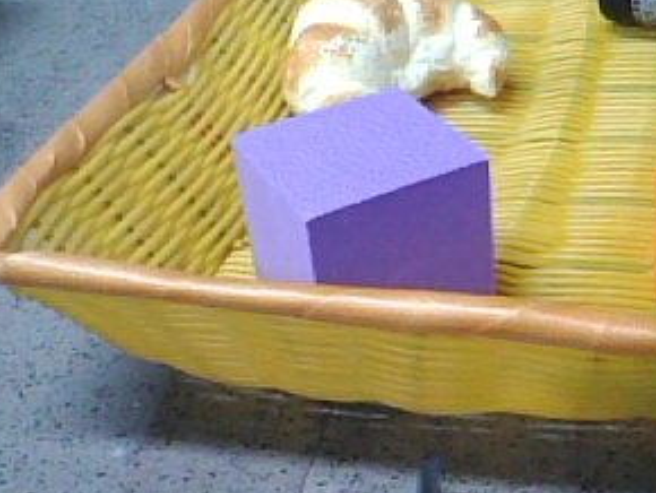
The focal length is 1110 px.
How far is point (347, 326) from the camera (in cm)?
28.0
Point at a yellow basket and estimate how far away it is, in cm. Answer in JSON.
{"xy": [118, 227], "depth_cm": 36.7}
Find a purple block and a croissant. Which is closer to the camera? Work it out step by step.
Purple block: at (365, 188), depth ≈ 31.5 cm
Croissant: at (365, 35), depth ≈ 45.3 cm
Comparison: 31.5 < 45.3
Closer: purple block
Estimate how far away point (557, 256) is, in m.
0.394
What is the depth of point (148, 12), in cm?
61.9
